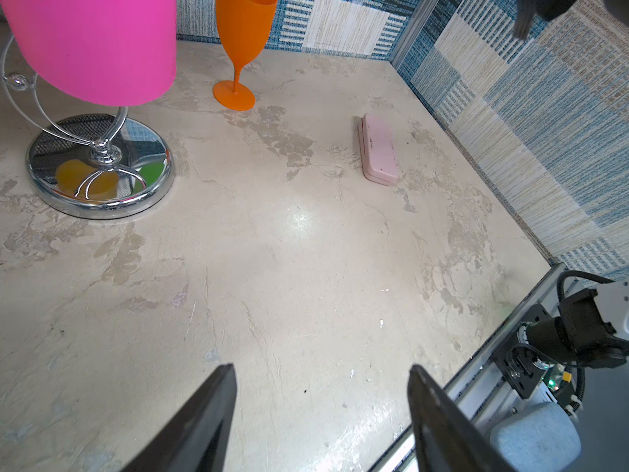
Operator: Need depth of the pale pink case near (x=379, y=153) from the camera. Measure in millimetres.
Robot: The pale pink case near (x=379, y=153) sits 519mm from the camera.
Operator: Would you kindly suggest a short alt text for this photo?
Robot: Gripper above a table with colourful items
Operator: how far away is point (x=148, y=317) from the camera in this shot
Measure in millimetres.
Robot: Relative to the camera, point (x=148, y=317) sits at a depth of 285mm.
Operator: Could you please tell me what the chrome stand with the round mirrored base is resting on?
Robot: The pale, marbled tabletop
Operator: Would you say point (x=151, y=58) lies more than 300mm from where the camera is?
Robot: No
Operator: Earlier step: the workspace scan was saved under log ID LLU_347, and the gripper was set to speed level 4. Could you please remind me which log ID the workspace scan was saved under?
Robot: The workspace scan was saved under log ID LLU_347.
Operator: What's the range from the camera to the orange flute near (x=242, y=45), in millimetres?
Robot: The camera sees the orange flute near (x=242, y=45) at a depth of 381mm.
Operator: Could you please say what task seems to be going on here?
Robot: A gripper handling tabletop items, possibly drinkware
